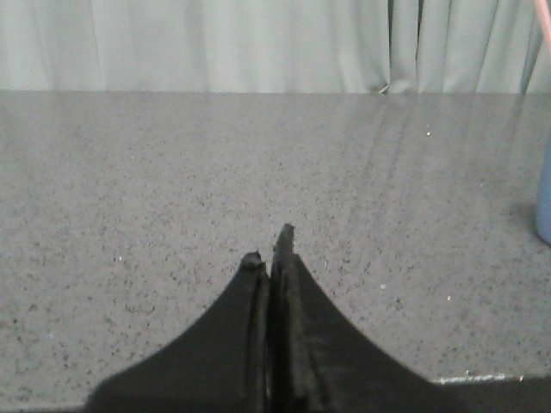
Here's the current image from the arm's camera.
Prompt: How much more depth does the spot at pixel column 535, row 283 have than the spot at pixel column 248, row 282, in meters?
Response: 0.207 m.

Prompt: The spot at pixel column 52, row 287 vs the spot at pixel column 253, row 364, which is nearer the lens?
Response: The spot at pixel column 253, row 364.

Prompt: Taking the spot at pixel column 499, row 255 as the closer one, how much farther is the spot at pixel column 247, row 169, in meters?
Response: 0.137 m.

